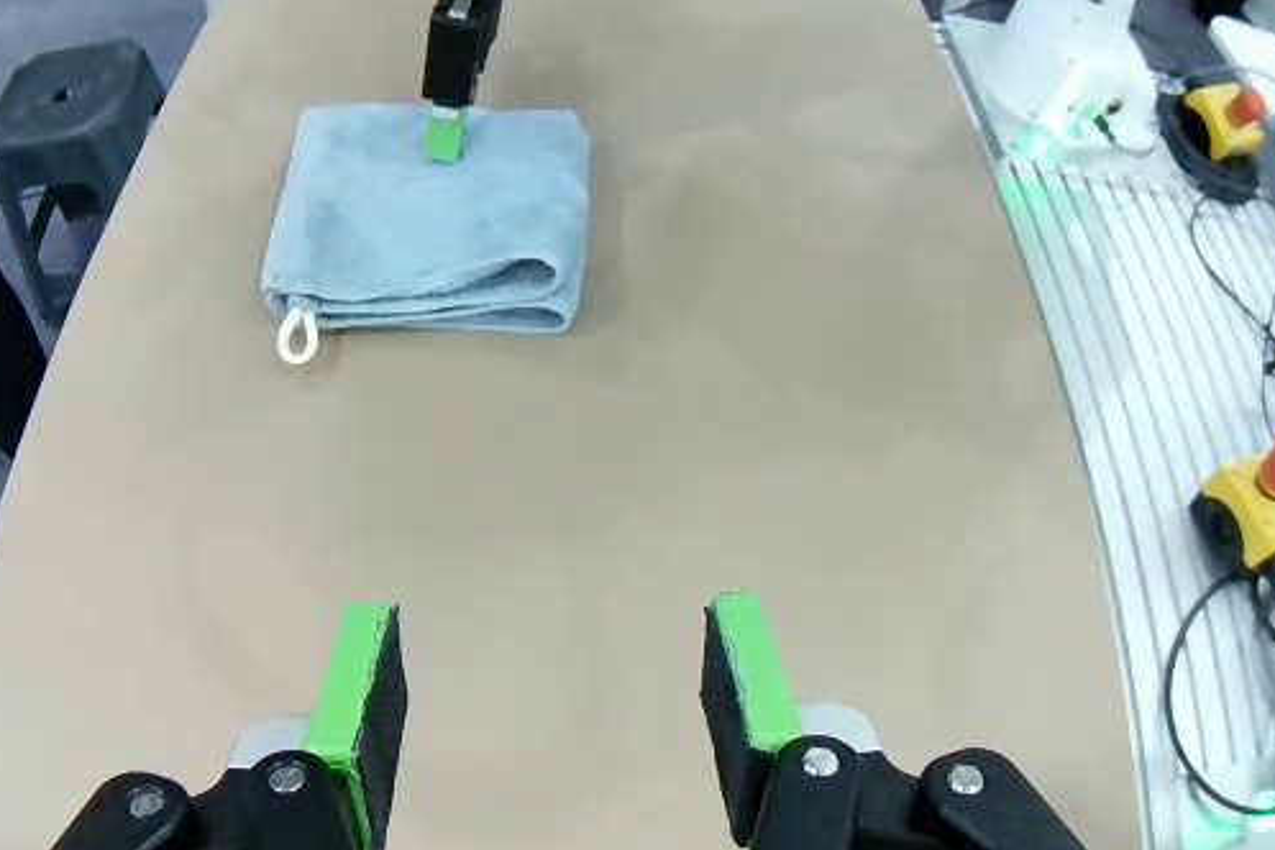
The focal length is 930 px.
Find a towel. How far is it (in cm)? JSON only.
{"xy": [387, 239], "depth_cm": 52.9}
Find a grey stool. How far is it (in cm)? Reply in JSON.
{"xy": [62, 136], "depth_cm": 126.9}
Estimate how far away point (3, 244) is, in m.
1.73
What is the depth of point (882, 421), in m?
0.48
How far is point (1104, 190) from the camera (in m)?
0.81
